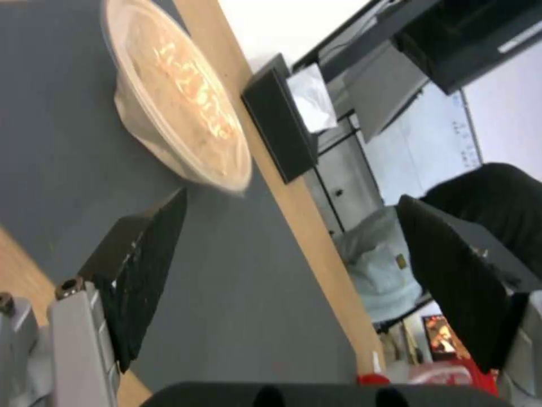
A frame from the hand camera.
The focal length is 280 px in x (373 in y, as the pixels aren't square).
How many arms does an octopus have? An octopus has eight arms.
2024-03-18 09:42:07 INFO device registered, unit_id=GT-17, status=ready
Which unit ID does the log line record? The unit ID recorded is GT-17.
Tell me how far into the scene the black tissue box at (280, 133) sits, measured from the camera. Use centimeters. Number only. 60.9
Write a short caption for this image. A robot gripper reaches over a grey tabletop with a pale bowl near its edge.
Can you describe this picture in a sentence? A tilted view past two black gripper fingers shows a table with a dark grey surface and wooden edges, a beige bowl and a black tissue box on it, and a person sitting in the room beyond.
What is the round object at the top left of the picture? A beige bowl
